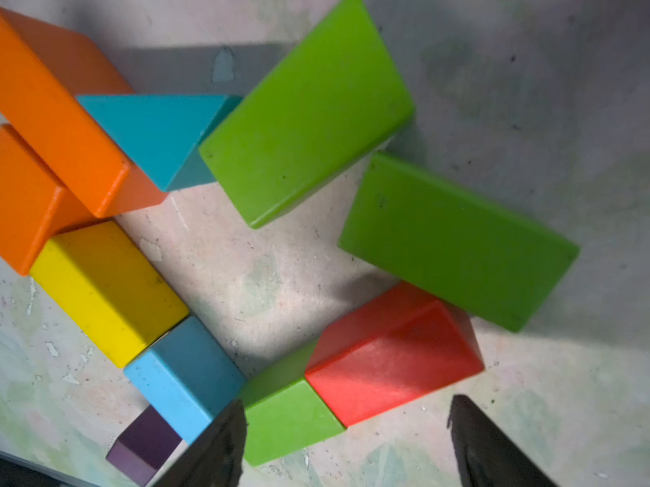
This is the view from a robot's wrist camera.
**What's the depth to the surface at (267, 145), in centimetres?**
Around 8.1 cm

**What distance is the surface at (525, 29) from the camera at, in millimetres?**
Around 79 mm

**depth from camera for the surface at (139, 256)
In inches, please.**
Around 5.8 in

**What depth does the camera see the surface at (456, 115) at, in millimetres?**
Around 91 mm

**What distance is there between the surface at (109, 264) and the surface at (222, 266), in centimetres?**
Around 5.0 cm

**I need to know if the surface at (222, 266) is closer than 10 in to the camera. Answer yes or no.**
Yes

